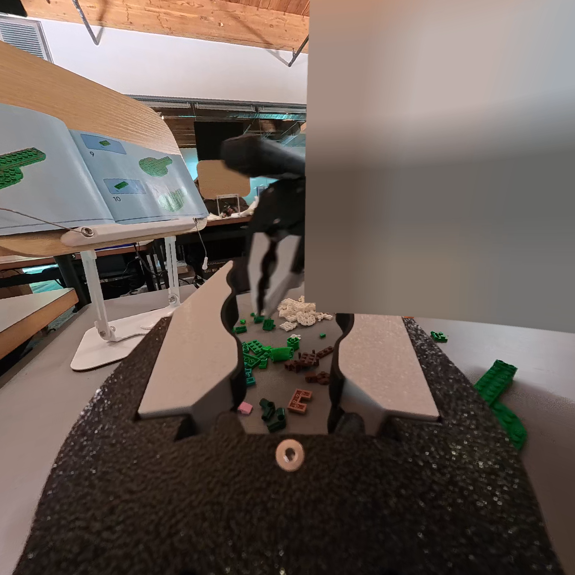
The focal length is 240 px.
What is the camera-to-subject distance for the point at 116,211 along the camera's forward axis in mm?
324

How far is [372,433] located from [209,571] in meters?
0.047

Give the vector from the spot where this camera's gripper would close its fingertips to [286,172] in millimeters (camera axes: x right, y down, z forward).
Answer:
(-1, -99, 88)

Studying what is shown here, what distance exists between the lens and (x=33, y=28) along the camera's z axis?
251.7 centimetres

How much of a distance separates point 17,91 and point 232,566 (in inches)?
17.50

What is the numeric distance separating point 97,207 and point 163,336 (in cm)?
30.7

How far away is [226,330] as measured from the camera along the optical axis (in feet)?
0.280

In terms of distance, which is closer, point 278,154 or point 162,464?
point 162,464

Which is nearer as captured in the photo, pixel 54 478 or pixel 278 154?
pixel 54 478

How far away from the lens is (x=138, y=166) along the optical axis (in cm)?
37.3

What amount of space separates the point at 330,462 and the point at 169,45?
4462mm

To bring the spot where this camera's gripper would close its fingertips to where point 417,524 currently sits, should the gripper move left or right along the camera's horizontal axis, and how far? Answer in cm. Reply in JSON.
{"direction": "right", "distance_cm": 2.2}

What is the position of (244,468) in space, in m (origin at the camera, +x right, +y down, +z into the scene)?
(-0.008, 0.036, 0.047)

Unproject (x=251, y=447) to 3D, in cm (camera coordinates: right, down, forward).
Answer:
(-0.8, 3.4, 5.1)

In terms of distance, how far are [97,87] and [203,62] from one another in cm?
395.2

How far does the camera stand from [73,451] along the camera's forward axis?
5.3 centimetres

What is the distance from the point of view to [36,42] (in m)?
2.554

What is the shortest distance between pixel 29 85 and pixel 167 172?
0.581 ft

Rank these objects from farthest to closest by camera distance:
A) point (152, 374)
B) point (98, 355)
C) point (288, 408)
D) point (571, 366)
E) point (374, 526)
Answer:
point (98, 355)
point (571, 366)
point (288, 408)
point (152, 374)
point (374, 526)

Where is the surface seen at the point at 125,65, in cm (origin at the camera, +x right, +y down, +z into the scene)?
(-193.7, -265.3, 288.2)

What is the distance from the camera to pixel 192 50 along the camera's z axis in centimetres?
308.3

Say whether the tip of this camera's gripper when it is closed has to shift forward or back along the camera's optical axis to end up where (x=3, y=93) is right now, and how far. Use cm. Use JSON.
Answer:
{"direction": "forward", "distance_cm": 9.9}

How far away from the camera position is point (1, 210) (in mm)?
222

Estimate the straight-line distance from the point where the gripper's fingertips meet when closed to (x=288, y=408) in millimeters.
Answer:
133

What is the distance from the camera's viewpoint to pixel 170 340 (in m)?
0.081

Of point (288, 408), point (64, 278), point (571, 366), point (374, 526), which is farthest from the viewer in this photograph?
point (64, 278)

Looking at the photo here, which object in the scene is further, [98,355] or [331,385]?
[98,355]
